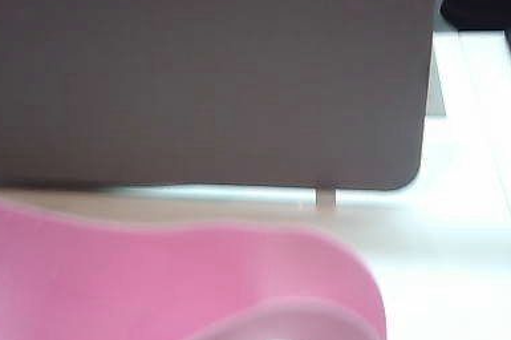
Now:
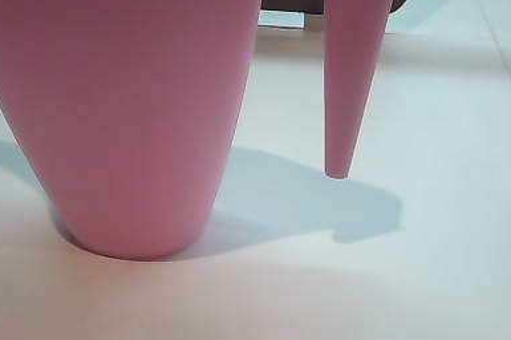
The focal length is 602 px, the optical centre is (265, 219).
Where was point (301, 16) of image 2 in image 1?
[311, 192]
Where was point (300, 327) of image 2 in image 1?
out of view
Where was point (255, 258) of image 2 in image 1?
out of view
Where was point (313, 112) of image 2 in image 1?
hidden
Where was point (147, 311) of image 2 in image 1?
out of view
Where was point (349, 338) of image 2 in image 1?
out of view
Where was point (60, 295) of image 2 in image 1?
out of view
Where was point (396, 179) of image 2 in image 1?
out of view
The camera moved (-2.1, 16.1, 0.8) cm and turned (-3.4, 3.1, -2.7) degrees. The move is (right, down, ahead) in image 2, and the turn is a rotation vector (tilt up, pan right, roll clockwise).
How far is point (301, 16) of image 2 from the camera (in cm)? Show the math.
Same point in image 1: (311, 192)
Lens distortion: small
With the camera's turn undone = (311, 192) rotated by (3.4, -3.1, 2.7) degrees = (281, 158)
Shift in y = 158 − 16 = 142 px
Pixels from centre = 158 − 219 = -61 px
Depth = (focal length × move down − pixels from centre × move ahead) ÷ shift = (602 × 16.1 − (-61) × 0.8) ÷ 142 = (9692.2 − (-48.8)) ÷ 142 = 9741 ÷ 142 = 68.6 cm
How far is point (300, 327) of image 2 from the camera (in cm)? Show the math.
Same point in image 1: out of view, so can't triangulate
Estimated depth ≈ 30.3 cm
